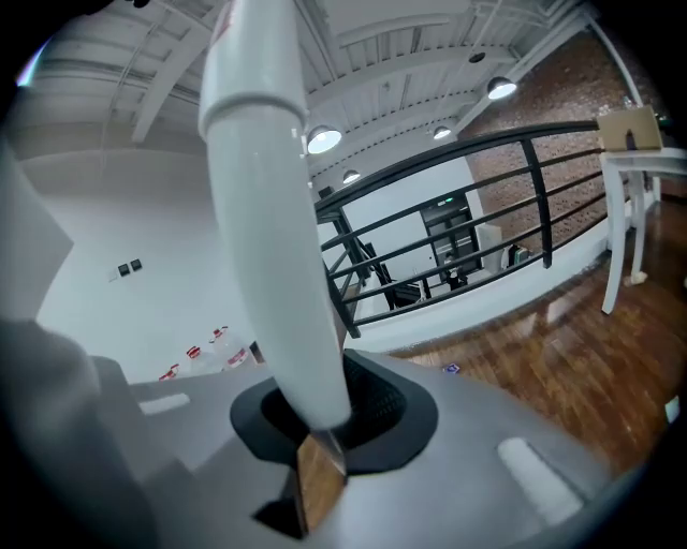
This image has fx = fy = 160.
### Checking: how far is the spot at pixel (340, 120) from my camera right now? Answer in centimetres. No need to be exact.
277 centimetres from the camera.

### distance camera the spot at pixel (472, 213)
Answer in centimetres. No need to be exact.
The spot at pixel (472, 213) sits about 470 centimetres away.

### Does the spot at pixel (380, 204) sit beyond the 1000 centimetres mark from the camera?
No

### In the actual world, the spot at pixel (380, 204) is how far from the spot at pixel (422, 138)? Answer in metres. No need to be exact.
2.76 metres

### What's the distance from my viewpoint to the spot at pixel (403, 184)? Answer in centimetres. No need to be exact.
It's roughly 488 centimetres from the lens.

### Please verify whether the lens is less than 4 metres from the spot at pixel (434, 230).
No

